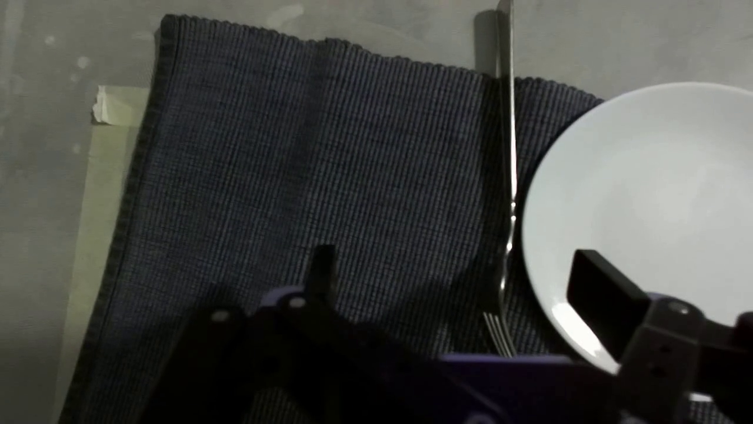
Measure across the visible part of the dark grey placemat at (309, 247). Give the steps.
Physical span: about 20.3 cm
Endpoints: (118, 218), (487, 275)
Span in pixels = sqrt((487 - 118)^2 + (275 - 218)^2) = 373 px
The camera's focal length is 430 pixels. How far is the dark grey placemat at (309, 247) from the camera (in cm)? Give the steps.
Depth = focal length * physical span / span in pixels = 430 * 20.3 / 373 = 23.4 cm
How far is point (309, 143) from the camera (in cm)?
22.8
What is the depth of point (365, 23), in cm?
23.5
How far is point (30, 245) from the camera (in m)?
0.25
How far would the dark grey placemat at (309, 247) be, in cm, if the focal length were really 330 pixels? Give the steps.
Depth = focal length * physical span / span in pixels = 330 * 20.3 / 373 = 18.0 cm
